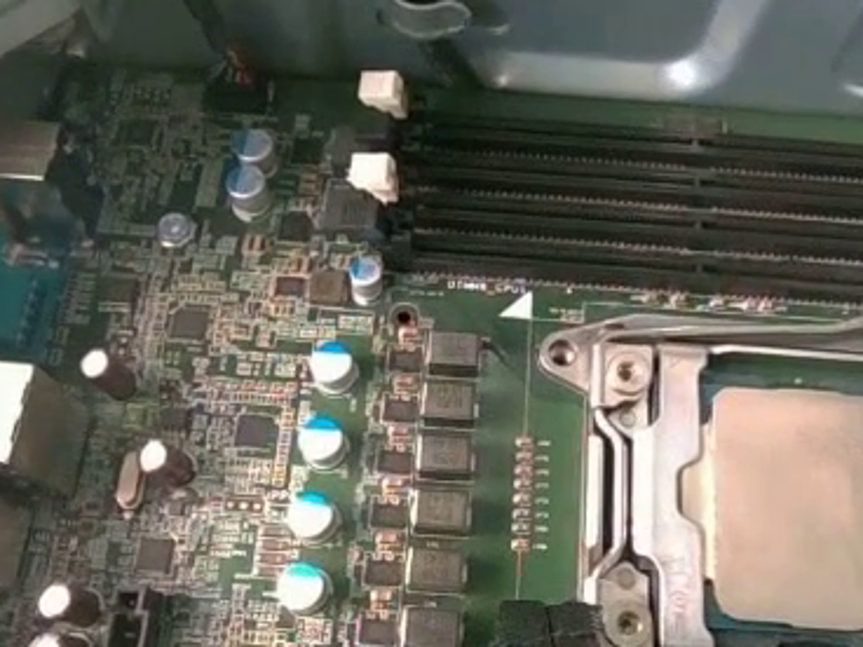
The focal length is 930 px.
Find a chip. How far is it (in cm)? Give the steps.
Pixel: (427, 629)
Opposite edges: (402, 629), (460, 629)
Size in pixels = 460 - 402 = 58 px
True size: about 1.0 cm
Depth = focal length * true size / size in pixels = 930 * 1.0 / 58 = 16.0 cm
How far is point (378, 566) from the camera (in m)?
0.168
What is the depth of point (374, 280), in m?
0.184
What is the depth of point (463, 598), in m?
0.168
